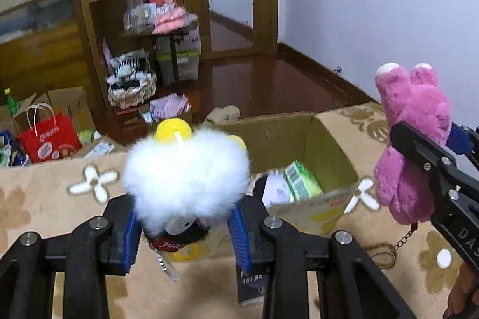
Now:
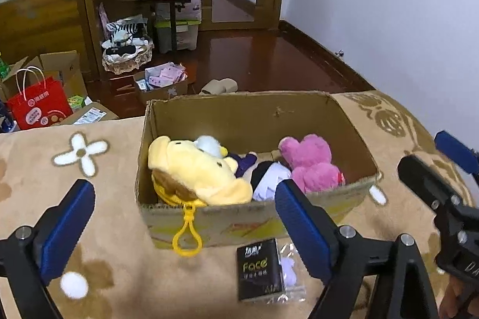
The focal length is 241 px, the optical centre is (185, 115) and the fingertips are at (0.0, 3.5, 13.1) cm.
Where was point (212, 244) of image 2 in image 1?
[213, 254]
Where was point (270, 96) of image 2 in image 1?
[258, 121]
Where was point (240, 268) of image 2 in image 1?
[239, 274]
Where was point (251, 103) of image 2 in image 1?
[242, 128]
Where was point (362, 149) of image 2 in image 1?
[345, 161]
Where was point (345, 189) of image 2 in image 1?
[325, 196]
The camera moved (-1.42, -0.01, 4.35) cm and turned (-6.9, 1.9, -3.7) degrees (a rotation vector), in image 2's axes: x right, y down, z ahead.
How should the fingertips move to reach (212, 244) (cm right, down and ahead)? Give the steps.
Same point in image 1: (213, 254)
Lens distortion: too large to triangulate
Depth by eye ≈ 23.9 cm
Right of the camera ≈ 3.1 cm
Down from the camera ≈ 14.3 cm
Offset = (right, down, depth) - fingertips = (3.1, 14.3, 23.9) - (0.0, 3.5, 13.1) = (3.1, 10.8, 10.8) cm
If I closed now, would that point be between the fingertips? no
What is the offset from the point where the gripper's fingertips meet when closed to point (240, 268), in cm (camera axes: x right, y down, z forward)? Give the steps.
Same point in image 1: (239, 274)
Lens distortion: too large to triangulate
Depth by eye ≈ 20.9 cm
Right of the camera ≈ 5.8 cm
Down from the camera ≈ 15.9 cm
Offset = (right, down, depth) - fingertips = (5.8, 15.9, 20.9) - (0.0, 3.5, 13.1) = (5.8, 12.4, 7.8) cm
If I closed now, would that point be between the fingertips? no
